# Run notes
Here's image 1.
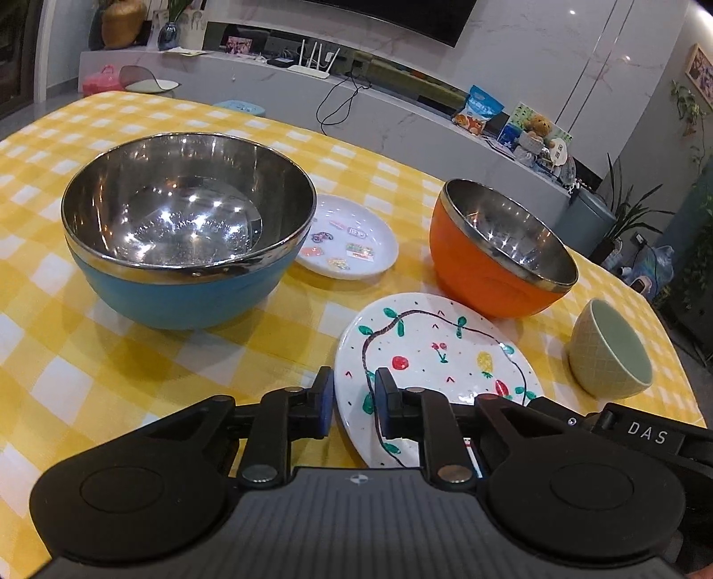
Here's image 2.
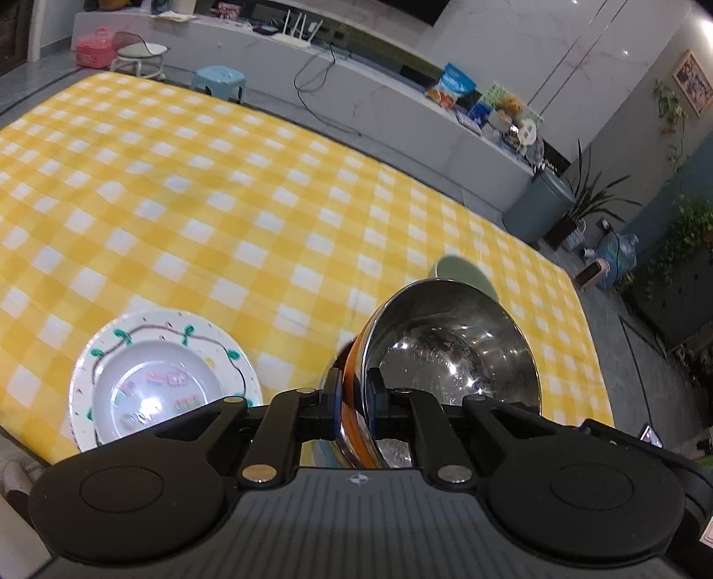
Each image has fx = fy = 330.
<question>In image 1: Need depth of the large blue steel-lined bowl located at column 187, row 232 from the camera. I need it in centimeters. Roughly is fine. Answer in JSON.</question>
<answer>{"answer_cm": 15}</answer>
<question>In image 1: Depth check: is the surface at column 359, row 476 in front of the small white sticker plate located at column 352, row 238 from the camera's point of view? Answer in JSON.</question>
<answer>{"answer": true}</answer>
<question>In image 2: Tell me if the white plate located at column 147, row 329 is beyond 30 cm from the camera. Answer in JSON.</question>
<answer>{"answer": false}</answer>
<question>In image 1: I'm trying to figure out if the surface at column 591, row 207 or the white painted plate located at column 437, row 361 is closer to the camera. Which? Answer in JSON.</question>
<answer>{"answer": "white painted plate located at column 437, row 361"}</answer>
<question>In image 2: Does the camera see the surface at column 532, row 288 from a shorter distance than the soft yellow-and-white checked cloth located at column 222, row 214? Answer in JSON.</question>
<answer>{"answer": false}</answer>
